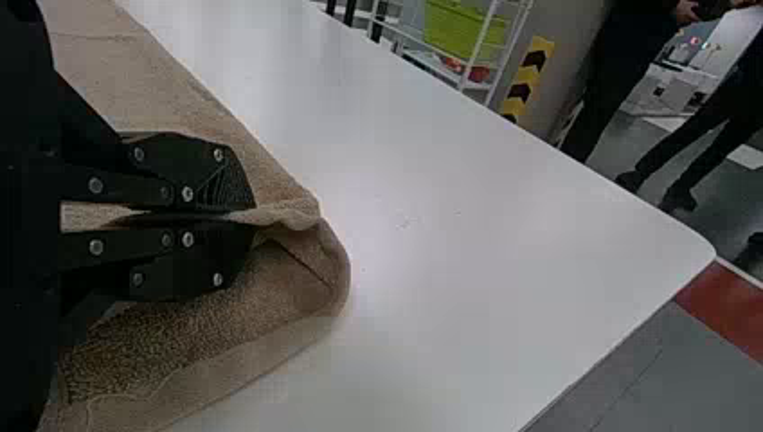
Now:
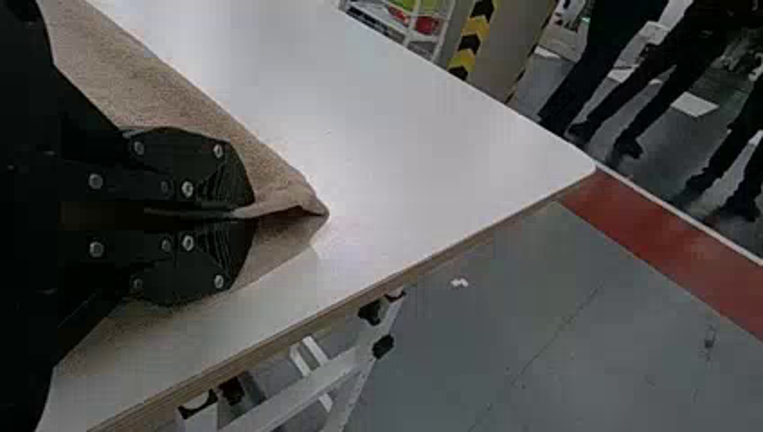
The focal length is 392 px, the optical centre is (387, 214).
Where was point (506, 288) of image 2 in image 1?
hidden
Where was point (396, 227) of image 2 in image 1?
[549, 330]
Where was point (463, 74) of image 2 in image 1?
[511, 121]
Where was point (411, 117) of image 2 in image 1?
[523, 194]
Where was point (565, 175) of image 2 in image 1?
[688, 263]
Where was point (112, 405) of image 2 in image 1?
out of view
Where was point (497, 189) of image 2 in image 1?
[629, 282]
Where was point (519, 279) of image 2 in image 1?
hidden
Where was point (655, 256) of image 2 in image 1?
[720, 321]
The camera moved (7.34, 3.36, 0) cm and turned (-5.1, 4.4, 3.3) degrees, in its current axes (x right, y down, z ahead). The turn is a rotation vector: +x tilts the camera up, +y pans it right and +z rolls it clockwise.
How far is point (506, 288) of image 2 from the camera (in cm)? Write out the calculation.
In image 1: hidden, so can't triangulate
Depth by eye ≈ 147.0 cm
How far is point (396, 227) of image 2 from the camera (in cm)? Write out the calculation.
In image 1: (549, 330)
Lens distortion: small
With the camera's turn undone = (549, 330) rotated by (5.1, -4.4, -3.3) degrees = (517, 282)
Shift in x = 517 - 396 = 121 px
Pixels from centre = 517 - 387 = 130 px
Depth = (focal length × move right - pixels from centre × move ahead) / shift = (392 × 7.34 - 130 × 0) / 121 = (2877.28 - 0) / 121 = 2877.28 / 121 = 23.8 cm
